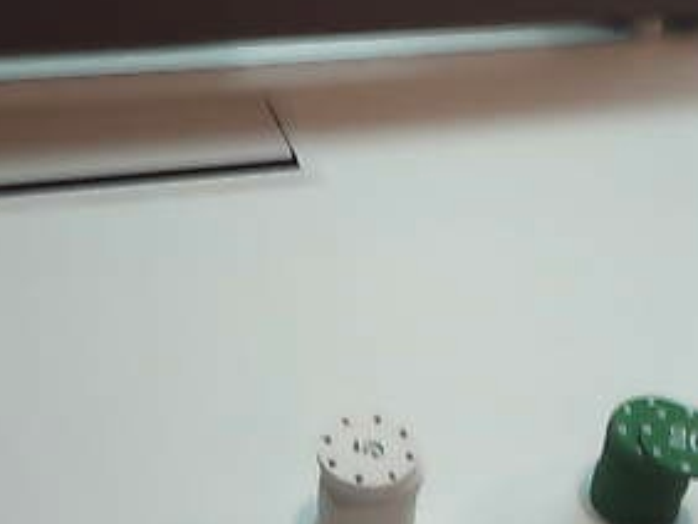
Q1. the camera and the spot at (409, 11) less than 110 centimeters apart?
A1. yes

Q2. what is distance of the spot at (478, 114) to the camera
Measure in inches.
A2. 29.9 inches

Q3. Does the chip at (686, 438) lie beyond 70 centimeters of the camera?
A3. no

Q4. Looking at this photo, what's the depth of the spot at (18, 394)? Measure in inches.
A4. 20.2 inches

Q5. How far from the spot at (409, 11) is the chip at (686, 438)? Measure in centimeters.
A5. 44.2 centimeters

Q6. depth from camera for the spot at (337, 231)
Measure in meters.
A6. 0.637 meters

